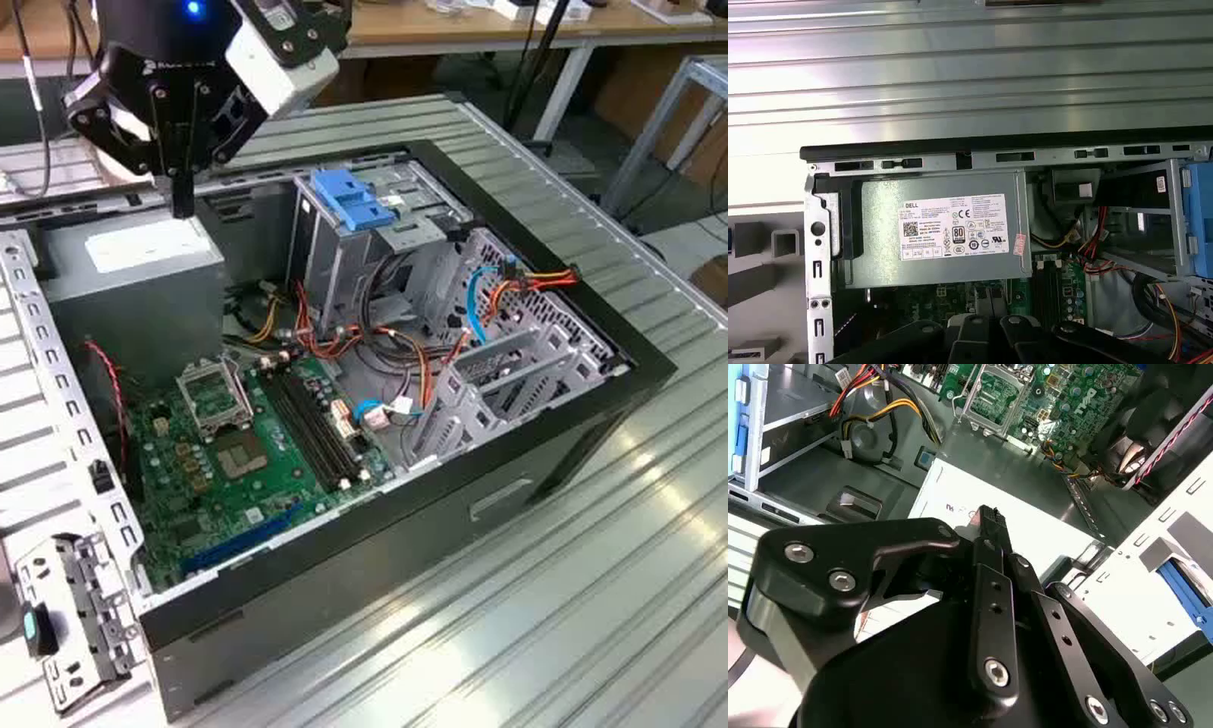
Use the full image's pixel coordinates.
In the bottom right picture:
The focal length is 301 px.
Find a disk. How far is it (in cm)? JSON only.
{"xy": [1186, 587], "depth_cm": 32.8}
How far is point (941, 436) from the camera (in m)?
0.318
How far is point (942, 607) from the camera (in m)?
0.087
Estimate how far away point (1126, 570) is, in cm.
42.9
